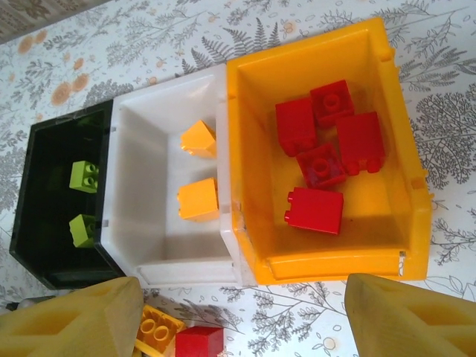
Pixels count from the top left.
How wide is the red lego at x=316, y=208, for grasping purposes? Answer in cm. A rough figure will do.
Probably around 4 centimeters.
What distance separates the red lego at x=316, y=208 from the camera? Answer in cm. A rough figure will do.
23 centimeters from the camera.
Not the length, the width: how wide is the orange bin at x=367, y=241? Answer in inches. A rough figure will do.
Looks like 5 inches.
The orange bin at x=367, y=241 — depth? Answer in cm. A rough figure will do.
The orange bin at x=367, y=241 sits about 24 centimeters away.
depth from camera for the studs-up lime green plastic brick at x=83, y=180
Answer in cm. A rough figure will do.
Maybe 34 centimeters.
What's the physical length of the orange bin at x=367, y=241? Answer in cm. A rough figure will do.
I'd put the orange bin at x=367, y=241 at 18 centimeters.
